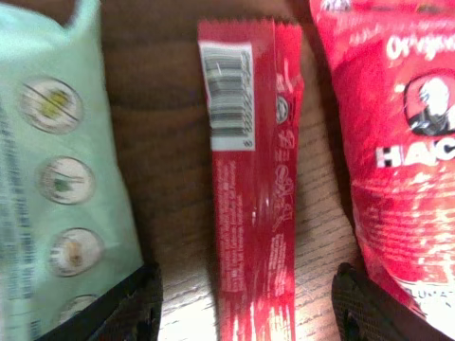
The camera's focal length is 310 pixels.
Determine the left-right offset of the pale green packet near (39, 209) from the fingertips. For the pale green packet near (39, 209): 4.8 cm to the left.
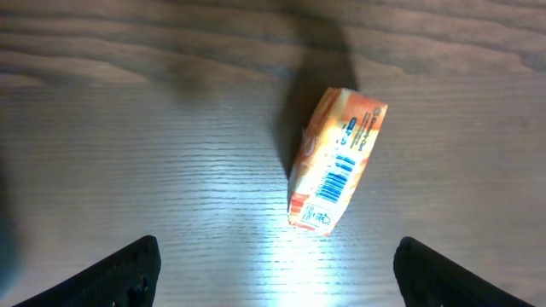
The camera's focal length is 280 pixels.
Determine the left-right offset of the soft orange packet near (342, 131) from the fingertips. For the soft orange packet near (342, 131): 3.3 cm to the right.
